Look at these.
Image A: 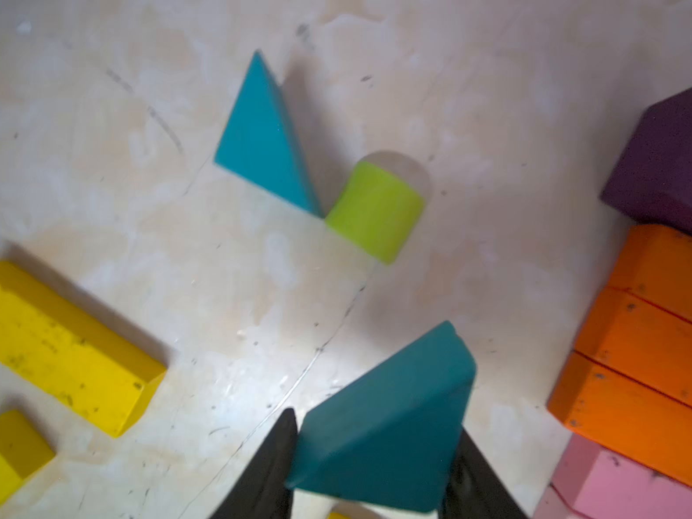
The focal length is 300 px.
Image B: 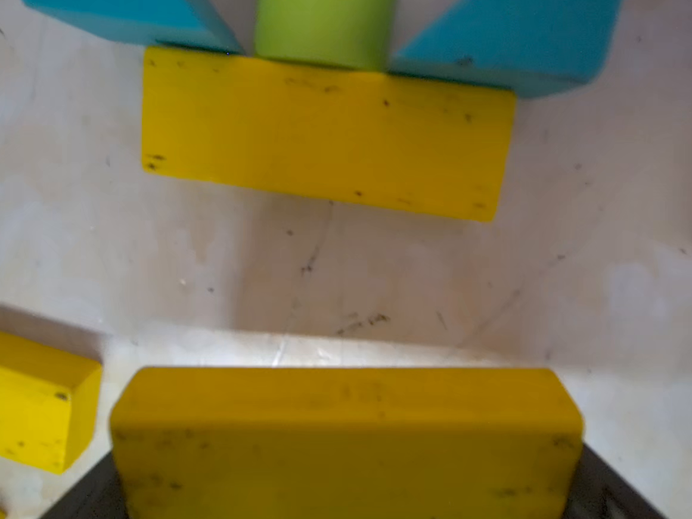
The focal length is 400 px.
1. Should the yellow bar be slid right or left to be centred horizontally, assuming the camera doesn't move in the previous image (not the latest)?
right
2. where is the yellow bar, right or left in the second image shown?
left
